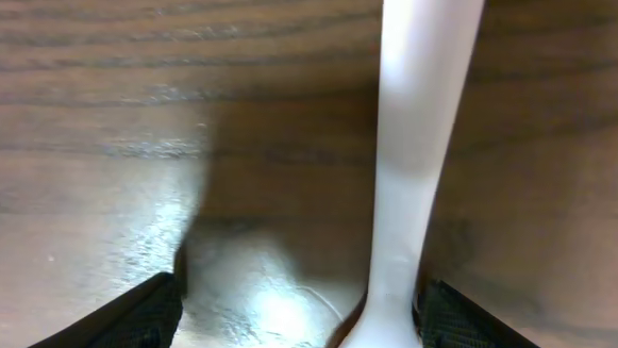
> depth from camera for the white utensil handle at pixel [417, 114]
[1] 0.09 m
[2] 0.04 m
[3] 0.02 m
1
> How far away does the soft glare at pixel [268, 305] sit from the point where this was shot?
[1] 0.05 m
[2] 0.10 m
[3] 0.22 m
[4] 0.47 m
2
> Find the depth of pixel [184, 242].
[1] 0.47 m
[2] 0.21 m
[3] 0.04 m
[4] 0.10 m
4
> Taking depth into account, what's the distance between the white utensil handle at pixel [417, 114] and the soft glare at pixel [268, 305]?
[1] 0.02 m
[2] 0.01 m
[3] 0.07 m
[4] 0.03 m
3
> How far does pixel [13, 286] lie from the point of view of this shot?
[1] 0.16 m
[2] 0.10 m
2
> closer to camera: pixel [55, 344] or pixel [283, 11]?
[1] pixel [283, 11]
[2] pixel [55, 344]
2
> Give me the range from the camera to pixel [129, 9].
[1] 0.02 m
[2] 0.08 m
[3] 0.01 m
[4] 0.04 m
2
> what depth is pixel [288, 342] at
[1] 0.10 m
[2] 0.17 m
1
